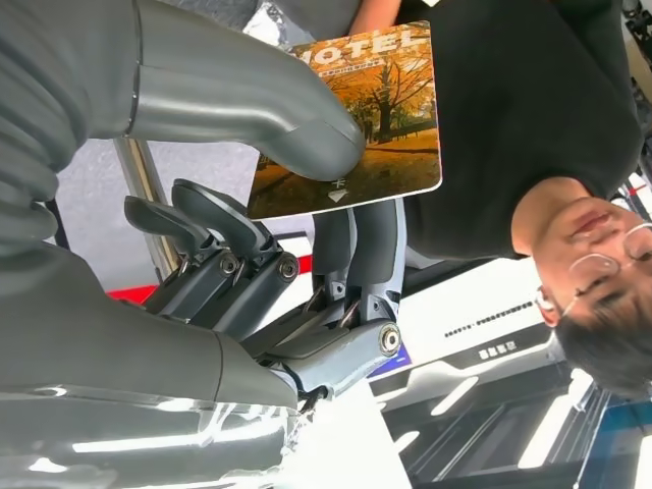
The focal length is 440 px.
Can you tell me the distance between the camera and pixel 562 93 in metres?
0.592

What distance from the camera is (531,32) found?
0.597 meters

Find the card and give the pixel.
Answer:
(354,122)

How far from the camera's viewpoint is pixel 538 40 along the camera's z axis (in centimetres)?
59.6

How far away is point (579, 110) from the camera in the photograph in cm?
59.0

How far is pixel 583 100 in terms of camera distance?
1.938 ft
